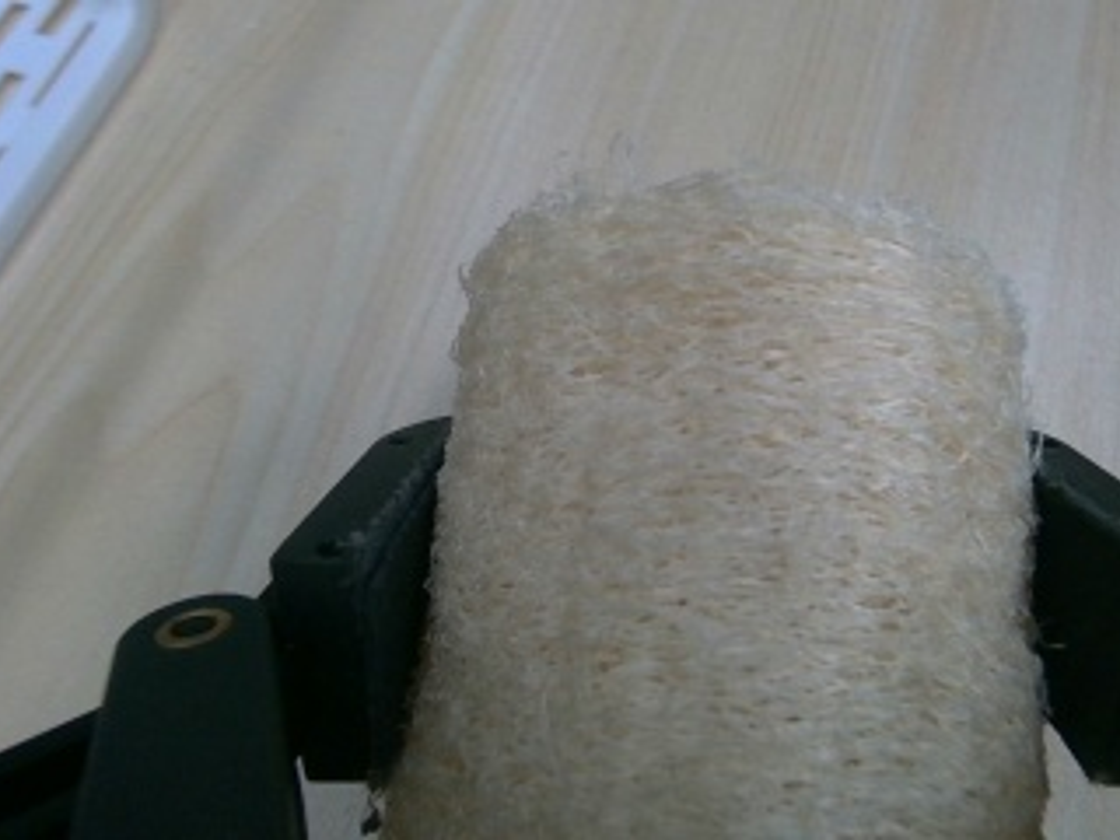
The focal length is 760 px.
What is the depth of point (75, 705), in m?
0.112
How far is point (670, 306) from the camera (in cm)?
6.9
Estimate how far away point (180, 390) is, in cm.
12.8
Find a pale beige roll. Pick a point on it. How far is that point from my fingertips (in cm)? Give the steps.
Where the fingertips would meet: at (709, 470), depth ≈ 11.4 cm
Pale beige roll: at (733, 659), depth ≈ 5.9 cm
Forward = object depth − fingertip depth = 5.9 − 11.4 = -5.5 cm
Right of the fingertips ≈ -0.3 cm
Down from the fingertips ≈ 1.1 cm
Distance = √(forward² + right² + down²) = √((-5.5)² + (-0.3)² + 1.1²) = 5.6 cm
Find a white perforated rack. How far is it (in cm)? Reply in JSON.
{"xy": [19, 64], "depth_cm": 14.9}
